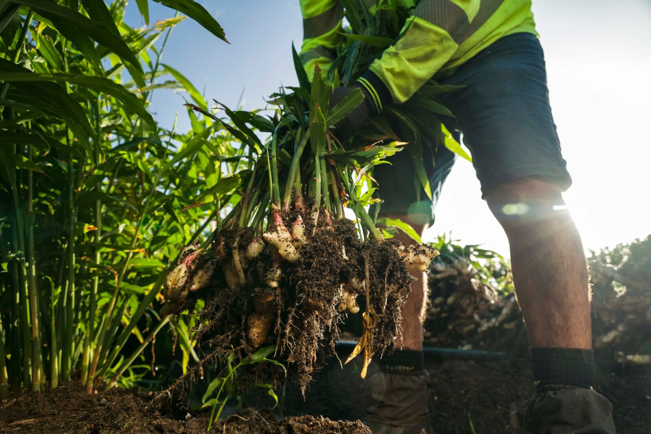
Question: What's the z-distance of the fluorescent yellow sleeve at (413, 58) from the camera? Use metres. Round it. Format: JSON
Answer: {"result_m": 1.04}

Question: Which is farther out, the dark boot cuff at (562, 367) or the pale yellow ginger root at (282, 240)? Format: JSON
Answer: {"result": "dark boot cuff"}

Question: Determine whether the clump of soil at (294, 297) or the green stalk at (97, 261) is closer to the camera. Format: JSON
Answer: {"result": "clump of soil"}

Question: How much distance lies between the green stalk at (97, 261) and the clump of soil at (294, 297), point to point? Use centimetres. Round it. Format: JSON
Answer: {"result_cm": 46}

